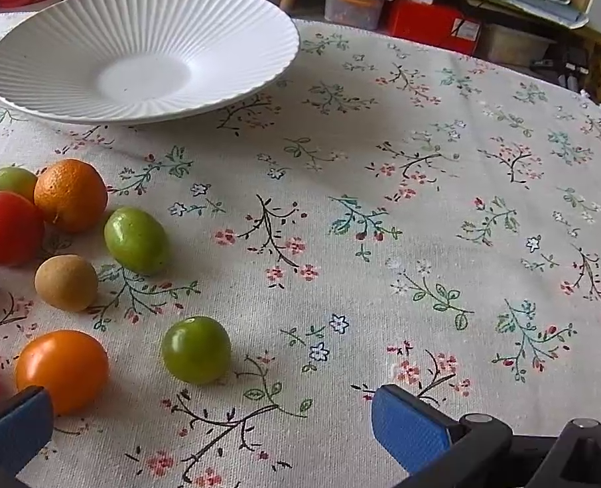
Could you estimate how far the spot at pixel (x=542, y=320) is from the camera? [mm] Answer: 236 mm
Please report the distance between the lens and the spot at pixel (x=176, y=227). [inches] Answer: 9 in
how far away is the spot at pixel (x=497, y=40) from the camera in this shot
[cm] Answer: 115 cm
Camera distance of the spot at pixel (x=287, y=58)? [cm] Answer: 28 cm
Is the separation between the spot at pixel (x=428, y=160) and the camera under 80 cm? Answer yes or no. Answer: yes
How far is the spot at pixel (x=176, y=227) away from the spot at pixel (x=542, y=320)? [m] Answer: 0.20 m
